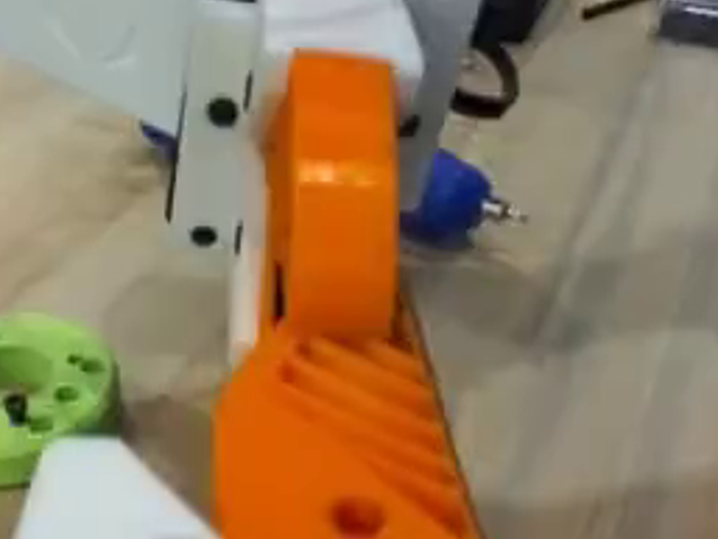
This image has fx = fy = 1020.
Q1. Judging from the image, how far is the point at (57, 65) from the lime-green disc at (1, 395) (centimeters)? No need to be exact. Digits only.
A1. 17

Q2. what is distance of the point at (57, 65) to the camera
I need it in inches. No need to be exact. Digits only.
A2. 12

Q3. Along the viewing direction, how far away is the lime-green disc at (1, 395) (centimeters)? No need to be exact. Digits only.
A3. 41

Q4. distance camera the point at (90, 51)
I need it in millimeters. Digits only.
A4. 289

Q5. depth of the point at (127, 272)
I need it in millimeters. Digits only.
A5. 499

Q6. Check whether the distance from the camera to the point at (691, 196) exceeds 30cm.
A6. Yep.

